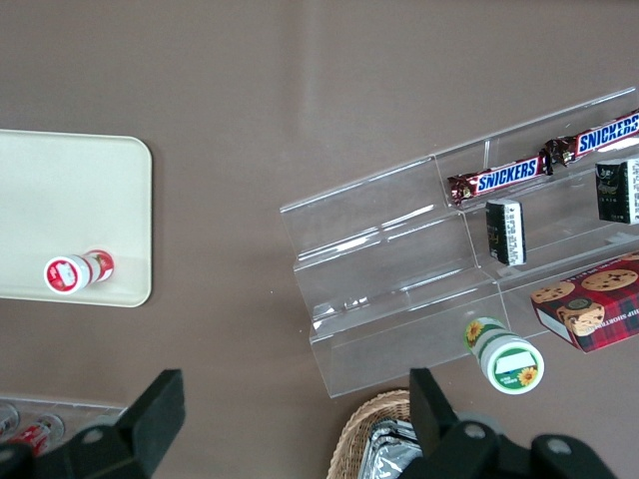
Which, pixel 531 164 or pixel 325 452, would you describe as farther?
pixel 325 452

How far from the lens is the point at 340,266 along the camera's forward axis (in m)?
0.592

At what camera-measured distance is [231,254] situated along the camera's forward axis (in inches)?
23.68

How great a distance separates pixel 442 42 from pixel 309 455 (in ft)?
2.156

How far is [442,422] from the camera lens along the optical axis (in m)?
0.107

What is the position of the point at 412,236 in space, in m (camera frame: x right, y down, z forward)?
(0.128, -0.001, 0.584)

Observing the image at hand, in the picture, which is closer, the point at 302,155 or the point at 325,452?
the point at 302,155

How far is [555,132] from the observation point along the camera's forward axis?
556mm

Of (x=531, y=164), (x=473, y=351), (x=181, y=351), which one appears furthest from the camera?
(x=181, y=351)

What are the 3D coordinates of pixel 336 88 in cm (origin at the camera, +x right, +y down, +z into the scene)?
(1.6, -21.0, 56.0)

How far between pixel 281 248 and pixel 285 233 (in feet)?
0.083

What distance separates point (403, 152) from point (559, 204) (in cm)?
23.6

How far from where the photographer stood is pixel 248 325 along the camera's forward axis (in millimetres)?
618

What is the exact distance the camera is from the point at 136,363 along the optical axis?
0.638 metres

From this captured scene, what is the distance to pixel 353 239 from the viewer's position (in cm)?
58.4

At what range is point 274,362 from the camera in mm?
625

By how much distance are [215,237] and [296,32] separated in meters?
0.314

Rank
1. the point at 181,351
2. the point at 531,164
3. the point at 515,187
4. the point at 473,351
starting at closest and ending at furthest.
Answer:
1. the point at 473,351
2. the point at 531,164
3. the point at 515,187
4. the point at 181,351

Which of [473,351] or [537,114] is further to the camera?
[537,114]

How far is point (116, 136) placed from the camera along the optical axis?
58.4 cm

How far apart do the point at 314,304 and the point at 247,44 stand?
0.387 m

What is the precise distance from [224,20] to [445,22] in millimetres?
304

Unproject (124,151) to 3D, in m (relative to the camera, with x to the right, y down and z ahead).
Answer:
(-0.297, -0.126, 0.587)
